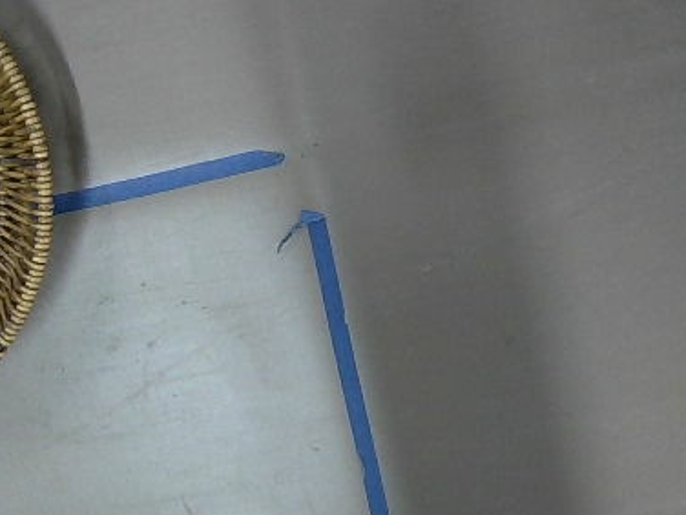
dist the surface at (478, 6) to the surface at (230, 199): 6 inches.
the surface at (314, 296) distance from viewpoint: 17 inches.
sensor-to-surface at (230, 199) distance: 17 inches.
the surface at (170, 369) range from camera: 17 inches.
